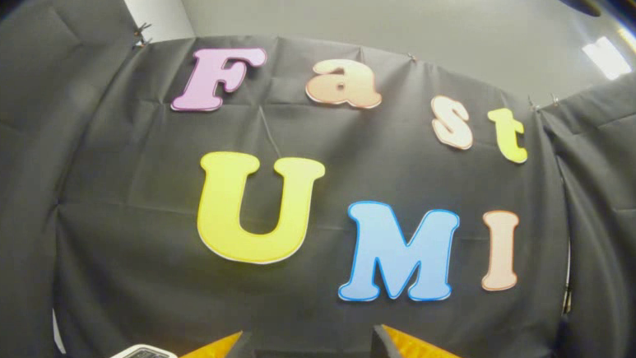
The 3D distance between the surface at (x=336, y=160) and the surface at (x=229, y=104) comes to 16.0 in.
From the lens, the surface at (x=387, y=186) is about 29.9 in away.
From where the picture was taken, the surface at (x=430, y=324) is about 24.6 in away.
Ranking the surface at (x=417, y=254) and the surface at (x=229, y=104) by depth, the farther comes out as the surface at (x=229, y=104).
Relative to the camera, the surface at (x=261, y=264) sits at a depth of 24.9 in.
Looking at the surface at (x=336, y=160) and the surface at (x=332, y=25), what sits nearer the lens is the surface at (x=336, y=160).
